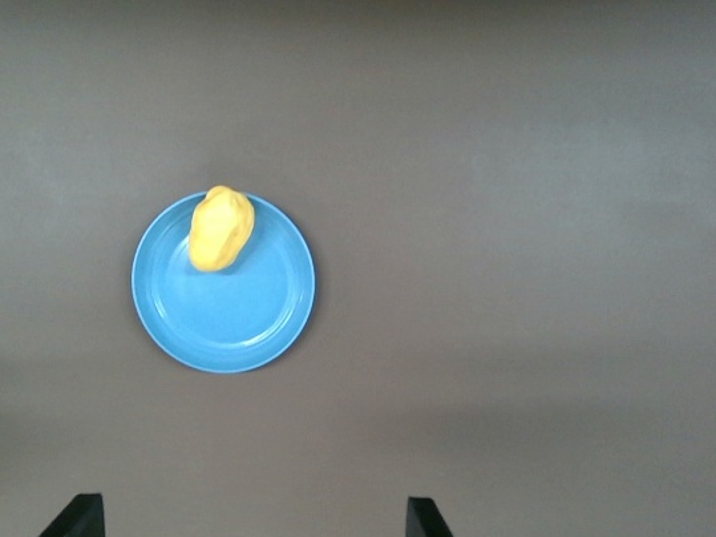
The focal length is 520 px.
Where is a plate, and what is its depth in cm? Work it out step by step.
Location: (230, 319)
Edges: (132, 283), (314, 283)
Size in the image = 314 - 132 = 182 px
Actual size ≈ 20.1 cm
Depth = focal length * actual size / size in the image = 520 * 20.1 / 182 = 57.4 cm
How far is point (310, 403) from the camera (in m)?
0.602
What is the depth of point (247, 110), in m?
0.561
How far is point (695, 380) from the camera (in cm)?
59.6
